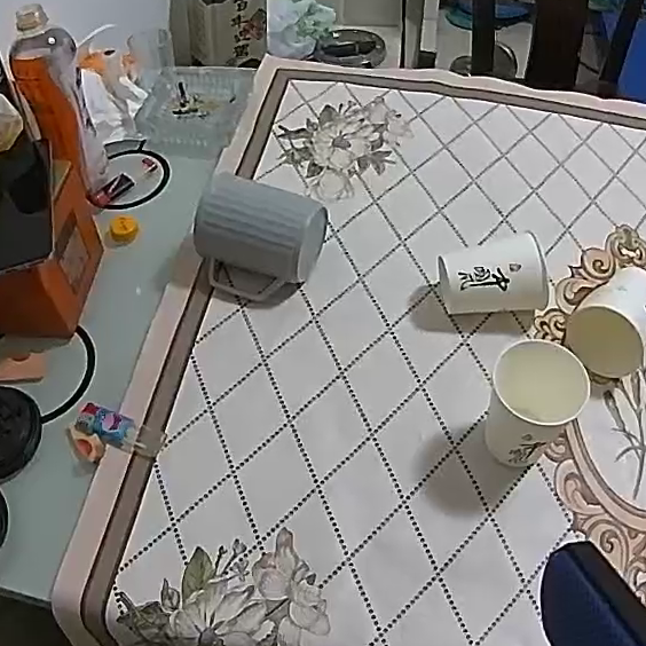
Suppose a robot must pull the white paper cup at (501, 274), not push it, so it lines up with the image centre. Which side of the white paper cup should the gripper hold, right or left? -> Left
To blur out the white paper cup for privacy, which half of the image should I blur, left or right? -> Right
